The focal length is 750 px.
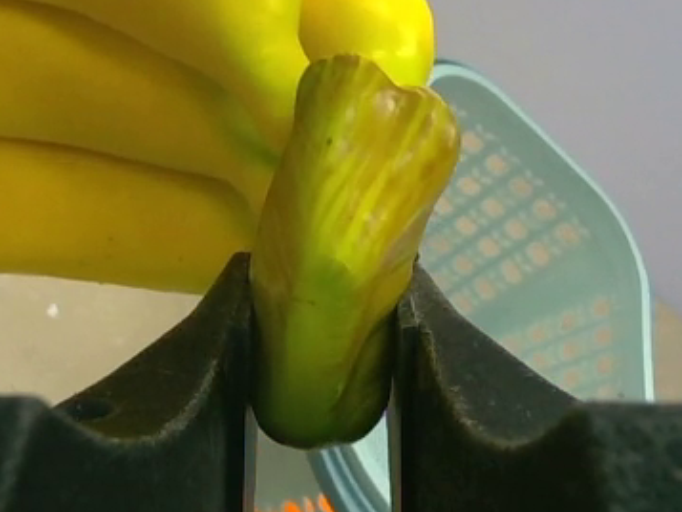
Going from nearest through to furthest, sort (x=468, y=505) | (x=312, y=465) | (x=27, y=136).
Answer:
(x=468, y=505), (x=27, y=136), (x=312, y=465)

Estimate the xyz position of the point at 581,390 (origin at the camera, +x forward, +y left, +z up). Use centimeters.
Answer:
(42.7, -13.4, -7.4)

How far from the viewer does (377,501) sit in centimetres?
23.6

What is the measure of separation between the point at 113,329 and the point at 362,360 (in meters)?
0.322

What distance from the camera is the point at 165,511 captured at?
0.209 feet

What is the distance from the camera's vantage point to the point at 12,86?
14.4cm

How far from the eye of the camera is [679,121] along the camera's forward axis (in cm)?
74.5

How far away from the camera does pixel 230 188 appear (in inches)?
6.00

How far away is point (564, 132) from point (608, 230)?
0.341 metres

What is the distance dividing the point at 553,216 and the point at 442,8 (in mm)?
329

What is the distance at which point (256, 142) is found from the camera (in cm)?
13.7

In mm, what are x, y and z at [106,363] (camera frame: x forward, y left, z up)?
(390, 121, -55)

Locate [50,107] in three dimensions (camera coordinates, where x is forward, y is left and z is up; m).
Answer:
(0.147, 0.058, 0.029)

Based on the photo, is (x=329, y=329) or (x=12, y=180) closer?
(x=329, y=329)

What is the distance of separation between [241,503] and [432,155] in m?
0.057

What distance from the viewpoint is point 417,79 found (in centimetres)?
14.4

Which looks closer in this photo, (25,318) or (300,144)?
(300,144)

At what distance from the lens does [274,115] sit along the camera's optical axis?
12.3cm

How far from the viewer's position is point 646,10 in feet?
2.229

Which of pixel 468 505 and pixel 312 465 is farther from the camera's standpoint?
pixel 312 465

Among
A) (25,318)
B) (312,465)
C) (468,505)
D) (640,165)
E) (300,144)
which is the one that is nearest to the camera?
(468,505)
